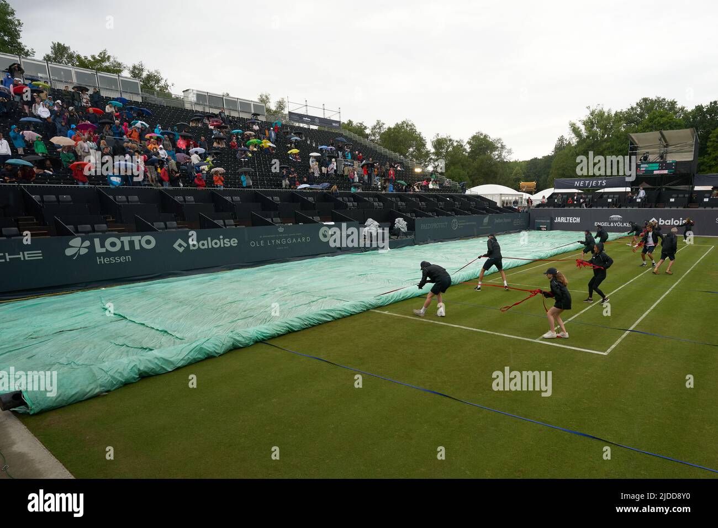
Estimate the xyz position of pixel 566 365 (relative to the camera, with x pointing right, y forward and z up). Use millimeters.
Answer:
(4164, 7910, -2035)

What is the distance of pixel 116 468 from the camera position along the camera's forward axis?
5.02 m

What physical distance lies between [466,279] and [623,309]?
18.2 ft

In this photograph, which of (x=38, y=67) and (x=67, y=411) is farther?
(x=38, y=67)

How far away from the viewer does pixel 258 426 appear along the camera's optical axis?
19.6ft

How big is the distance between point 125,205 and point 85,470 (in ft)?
55.7

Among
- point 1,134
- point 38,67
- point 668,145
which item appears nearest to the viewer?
point 1,134

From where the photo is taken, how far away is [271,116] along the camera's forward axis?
49.6 metres

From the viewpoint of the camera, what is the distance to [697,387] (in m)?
6.88

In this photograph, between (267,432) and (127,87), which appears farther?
(127,87)

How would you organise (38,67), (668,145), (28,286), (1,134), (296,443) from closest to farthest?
(296,443), (28,286), (1,134), (38,67), (668,145)

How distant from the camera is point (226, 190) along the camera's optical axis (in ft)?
79.3

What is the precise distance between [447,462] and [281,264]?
51.8 feet

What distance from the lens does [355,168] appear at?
3909 centimetres

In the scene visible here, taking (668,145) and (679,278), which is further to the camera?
(668,145)

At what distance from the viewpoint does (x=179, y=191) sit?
22297mm

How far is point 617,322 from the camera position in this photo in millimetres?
10484

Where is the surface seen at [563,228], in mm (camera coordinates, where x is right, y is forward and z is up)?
(19054, 36688, 3317)

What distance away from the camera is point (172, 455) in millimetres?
5297

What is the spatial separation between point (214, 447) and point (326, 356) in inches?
134

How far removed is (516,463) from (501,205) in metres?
57.5

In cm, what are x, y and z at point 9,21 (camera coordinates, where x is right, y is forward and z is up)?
(-4572, 5156, 3169)

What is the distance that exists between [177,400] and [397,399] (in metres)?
3.82
